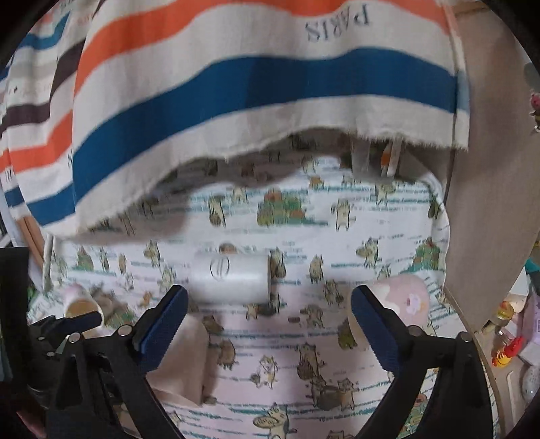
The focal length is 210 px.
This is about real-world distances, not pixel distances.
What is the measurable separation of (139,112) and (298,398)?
0.378 meters

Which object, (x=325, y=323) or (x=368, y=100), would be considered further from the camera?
(x=325, y=323)

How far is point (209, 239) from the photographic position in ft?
1.122

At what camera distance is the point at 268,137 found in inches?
8.85

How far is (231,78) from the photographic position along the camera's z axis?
17.0cm

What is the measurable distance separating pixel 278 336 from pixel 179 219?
9.55 inches

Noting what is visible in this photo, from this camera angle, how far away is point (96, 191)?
0.196 meters

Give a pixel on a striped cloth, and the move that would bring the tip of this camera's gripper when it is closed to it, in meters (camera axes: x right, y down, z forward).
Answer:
[256, 87], offset (-0.015, -0.185, 0.055)

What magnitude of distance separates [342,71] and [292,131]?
0.380ft

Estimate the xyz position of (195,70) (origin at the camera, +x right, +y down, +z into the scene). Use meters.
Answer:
(-0.086, -0.181, 0.176)

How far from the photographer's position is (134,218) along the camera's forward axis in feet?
1.081

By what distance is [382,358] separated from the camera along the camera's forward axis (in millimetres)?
63

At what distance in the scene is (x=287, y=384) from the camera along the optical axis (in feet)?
0.617

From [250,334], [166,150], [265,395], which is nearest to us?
[265,395]

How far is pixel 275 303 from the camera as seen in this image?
0.990 feet

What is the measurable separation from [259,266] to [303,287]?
9.9cm

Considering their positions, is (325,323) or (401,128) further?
(325,323)

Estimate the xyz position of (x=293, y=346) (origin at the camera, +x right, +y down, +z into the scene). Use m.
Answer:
(0.030, 0.152, 0.235)
